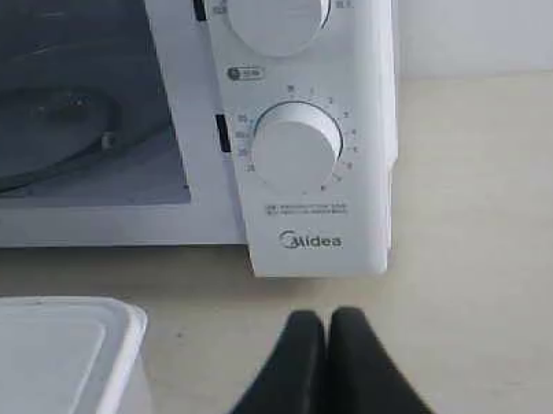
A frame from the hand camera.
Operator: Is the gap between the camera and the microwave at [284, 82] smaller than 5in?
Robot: No.
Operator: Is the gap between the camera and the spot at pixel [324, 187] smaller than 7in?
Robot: No.
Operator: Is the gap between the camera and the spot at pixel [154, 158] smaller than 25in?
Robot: Yes.
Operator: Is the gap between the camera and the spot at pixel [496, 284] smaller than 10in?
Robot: No.
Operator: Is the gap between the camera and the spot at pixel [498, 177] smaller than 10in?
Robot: No.
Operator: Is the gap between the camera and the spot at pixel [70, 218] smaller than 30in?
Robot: Yes.
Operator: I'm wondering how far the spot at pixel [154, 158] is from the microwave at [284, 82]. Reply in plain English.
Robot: It's about 7.2in.
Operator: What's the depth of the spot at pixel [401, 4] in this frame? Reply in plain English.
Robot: 24.8in from the camera.
